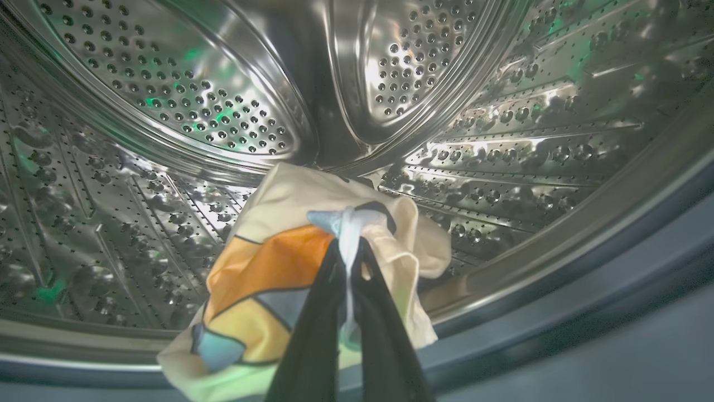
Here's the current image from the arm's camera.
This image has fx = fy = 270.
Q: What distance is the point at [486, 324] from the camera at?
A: Somewhere near 5.1 inches.
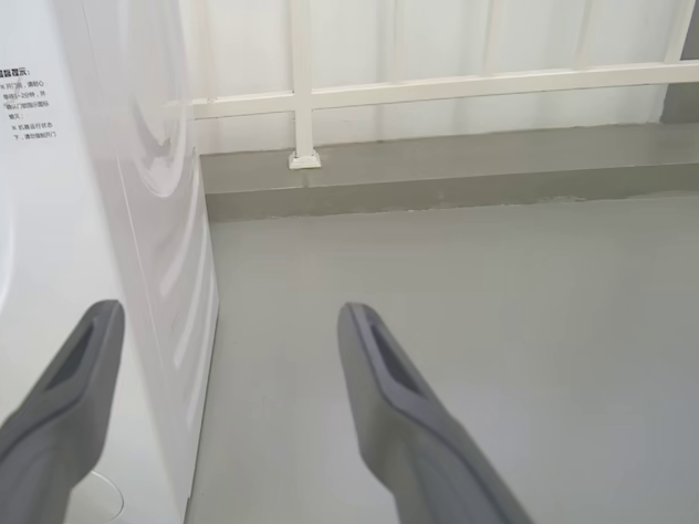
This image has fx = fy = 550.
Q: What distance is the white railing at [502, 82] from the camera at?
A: Somewhere near 44.9 inches.
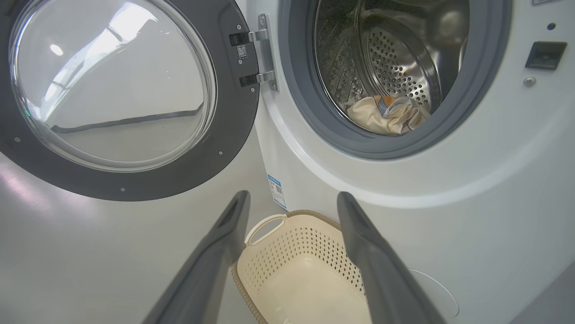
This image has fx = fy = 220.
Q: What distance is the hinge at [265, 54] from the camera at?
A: Somewhere near 16.8 inches.
